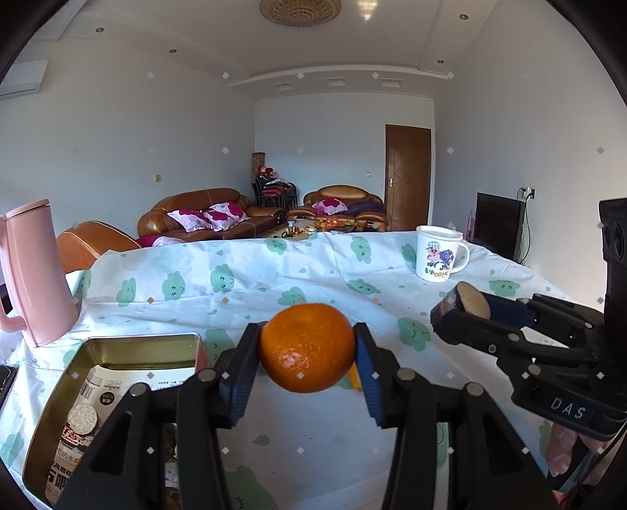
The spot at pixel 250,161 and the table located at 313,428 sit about 194.2 inches from each other.
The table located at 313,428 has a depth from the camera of 6.4 inches.
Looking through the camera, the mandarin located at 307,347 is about 3.8 inches away.
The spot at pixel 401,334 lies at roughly 10.7 inches from the camera.
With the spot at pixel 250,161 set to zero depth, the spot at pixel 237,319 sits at -160.7 inches.
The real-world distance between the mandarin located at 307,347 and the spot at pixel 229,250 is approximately 14.8 inches.
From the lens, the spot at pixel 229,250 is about 17.1 inches away.
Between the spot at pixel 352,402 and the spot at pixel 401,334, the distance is 4.7 inches.
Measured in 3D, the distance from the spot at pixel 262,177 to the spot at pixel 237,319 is 168.3 inches.
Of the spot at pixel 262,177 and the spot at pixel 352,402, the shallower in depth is the spot at pixel 352,402.
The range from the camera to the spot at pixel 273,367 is 3.7 inches.
